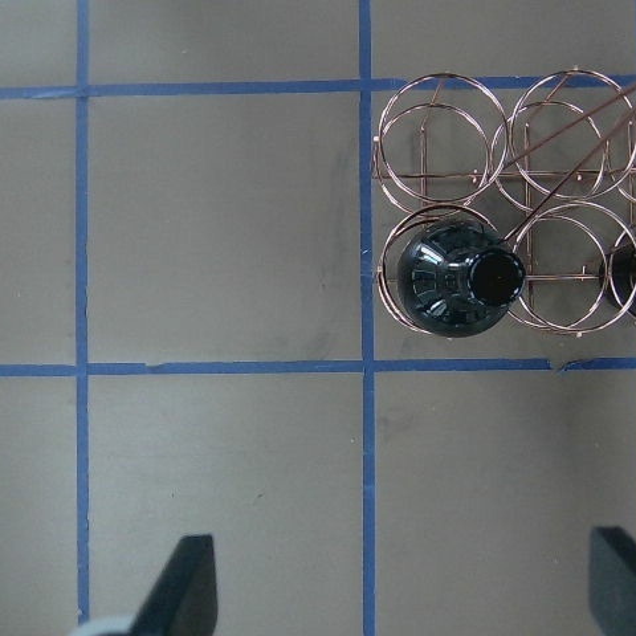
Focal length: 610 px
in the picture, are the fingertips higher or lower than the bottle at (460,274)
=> Lower.
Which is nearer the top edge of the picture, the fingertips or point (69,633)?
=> The fingertips.
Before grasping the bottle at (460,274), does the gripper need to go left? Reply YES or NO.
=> NO.
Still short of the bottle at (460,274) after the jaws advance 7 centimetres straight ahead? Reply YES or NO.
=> YES.
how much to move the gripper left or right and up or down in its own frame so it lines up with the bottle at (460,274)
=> Right: 3.7 centimetres, up: 6.7 centimetres.
